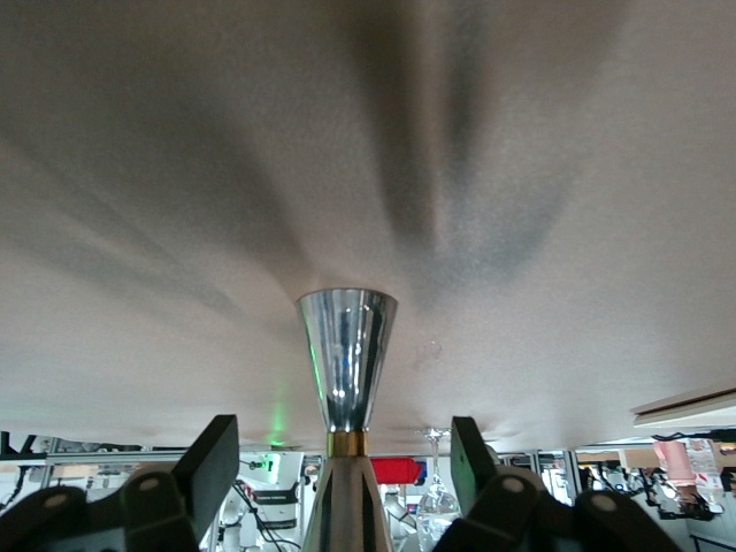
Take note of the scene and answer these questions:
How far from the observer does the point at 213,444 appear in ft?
0.44

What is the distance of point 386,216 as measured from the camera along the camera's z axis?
0.11m

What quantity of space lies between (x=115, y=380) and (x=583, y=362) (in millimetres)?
310

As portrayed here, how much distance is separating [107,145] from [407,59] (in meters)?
0.06

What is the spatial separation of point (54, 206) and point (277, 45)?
0.07m

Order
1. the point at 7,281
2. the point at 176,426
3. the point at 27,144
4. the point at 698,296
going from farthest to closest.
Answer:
the point at 176,426 → the point at 698,296 → the point at 7,281 → the point at 27,144

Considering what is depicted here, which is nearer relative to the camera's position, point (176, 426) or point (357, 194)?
point (357, 194)

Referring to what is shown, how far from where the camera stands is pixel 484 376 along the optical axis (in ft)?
1.03

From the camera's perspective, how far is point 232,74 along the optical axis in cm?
7.2

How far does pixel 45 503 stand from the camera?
3.91 inches

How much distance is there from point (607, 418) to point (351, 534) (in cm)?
60.9

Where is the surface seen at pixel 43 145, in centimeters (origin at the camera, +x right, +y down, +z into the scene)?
(-6.4, -2.6, 8.6)

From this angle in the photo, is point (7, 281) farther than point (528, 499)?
Yes

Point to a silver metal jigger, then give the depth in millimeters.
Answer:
(346, 355), 164 millimeters

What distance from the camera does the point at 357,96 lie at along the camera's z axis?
0.251 feet

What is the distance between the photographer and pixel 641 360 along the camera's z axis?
0.28m

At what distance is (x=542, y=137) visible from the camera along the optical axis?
87 mm

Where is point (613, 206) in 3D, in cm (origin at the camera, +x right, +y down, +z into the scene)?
(6.0, -1.9, 11.1)
